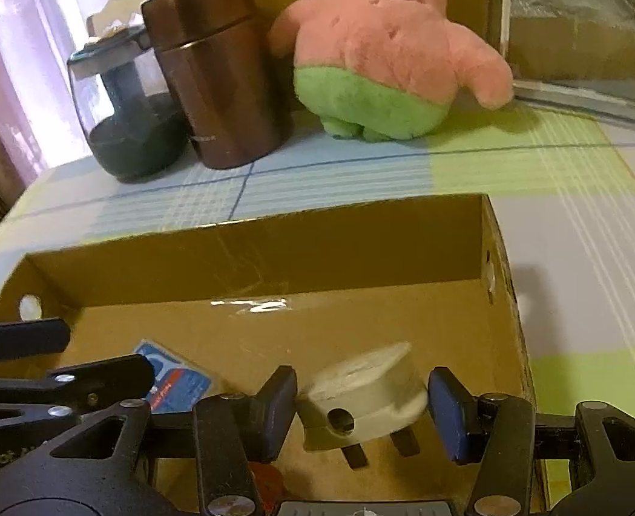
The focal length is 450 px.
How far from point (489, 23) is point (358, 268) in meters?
0.319

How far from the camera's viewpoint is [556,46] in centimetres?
36.7

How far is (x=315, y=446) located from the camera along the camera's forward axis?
0.129 meters

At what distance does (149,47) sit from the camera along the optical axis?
0.419 meters

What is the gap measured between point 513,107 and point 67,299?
0.457m

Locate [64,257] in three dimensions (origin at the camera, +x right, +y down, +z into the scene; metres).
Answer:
(-0.193, -0.001, 0.307)

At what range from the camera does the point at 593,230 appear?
0.899 feet

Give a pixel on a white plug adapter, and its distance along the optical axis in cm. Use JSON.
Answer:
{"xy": [365, 397], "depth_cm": 12.5}

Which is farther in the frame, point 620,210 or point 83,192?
point 83,192

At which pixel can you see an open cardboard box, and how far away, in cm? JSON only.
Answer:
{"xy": [255, 243], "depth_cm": 27.2}

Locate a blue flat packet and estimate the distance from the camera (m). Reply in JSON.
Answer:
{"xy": [177, 382], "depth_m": 0.222}

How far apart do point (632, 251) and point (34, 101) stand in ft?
6.191

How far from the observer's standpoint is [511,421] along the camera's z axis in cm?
7.9

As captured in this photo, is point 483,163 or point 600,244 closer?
point 600,244

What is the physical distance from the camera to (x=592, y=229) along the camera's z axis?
276mm

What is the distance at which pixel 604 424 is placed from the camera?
0.237 feet

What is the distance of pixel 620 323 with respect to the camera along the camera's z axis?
0.710 ft

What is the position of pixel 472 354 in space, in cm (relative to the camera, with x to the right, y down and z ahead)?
(8.3, 5.3, 23.2)

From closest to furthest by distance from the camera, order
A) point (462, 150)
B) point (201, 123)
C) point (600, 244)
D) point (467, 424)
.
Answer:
point (467, 424)
point (600, 244)
point (462, 150)
point (201, 123)

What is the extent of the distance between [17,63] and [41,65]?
0.414ft
